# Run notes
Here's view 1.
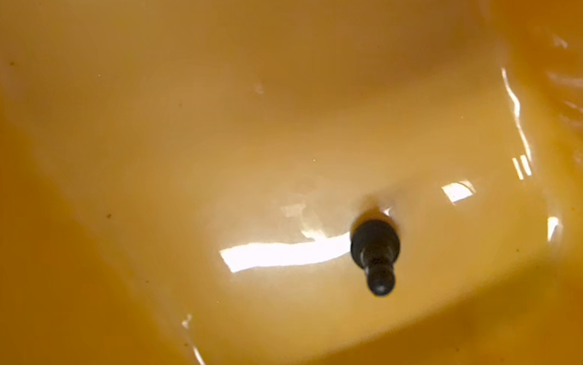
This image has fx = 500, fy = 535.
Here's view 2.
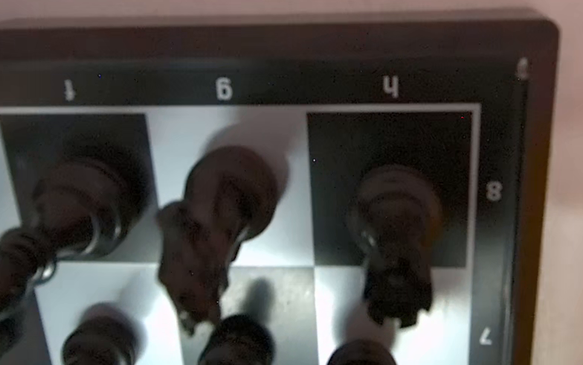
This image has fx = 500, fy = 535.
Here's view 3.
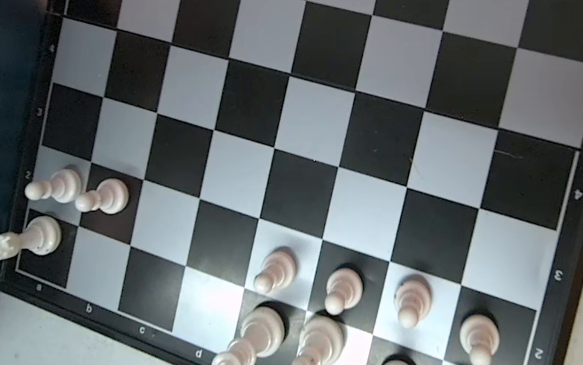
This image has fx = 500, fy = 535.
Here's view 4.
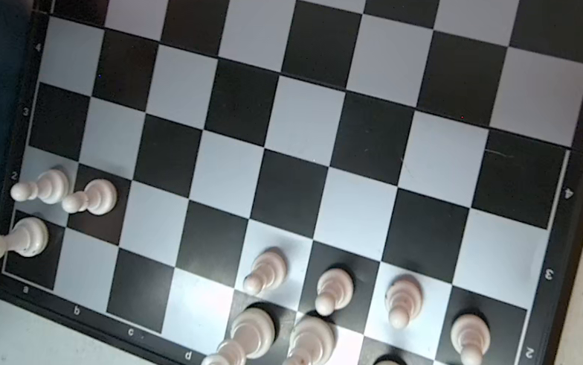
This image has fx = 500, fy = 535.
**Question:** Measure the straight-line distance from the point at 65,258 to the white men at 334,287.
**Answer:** Roughly 14.3 cm.

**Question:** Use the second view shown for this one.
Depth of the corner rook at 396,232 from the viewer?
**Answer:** The camera is 8.2 cm from the corner rook at 396,232.

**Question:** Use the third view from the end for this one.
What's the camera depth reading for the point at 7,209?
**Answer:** 11.8 cm or so.

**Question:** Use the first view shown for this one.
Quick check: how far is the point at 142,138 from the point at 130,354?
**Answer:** Around 6.0 cm.

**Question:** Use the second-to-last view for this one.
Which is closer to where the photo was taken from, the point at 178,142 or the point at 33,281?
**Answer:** The nearer one is the point at 178,142.

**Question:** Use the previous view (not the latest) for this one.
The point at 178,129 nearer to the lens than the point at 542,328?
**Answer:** Nope.

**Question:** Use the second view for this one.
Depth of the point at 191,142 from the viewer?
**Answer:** Depth: 10.3 cm.

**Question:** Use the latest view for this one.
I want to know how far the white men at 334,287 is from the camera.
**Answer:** About 22.1 cm.

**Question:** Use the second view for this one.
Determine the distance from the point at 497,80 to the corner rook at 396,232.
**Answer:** roughly 3.2 cm

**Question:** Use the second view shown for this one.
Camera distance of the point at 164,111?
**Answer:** That's 10.1 cm.

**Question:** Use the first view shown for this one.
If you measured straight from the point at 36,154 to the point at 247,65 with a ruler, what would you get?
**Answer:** My estimate is 6.5 cm.

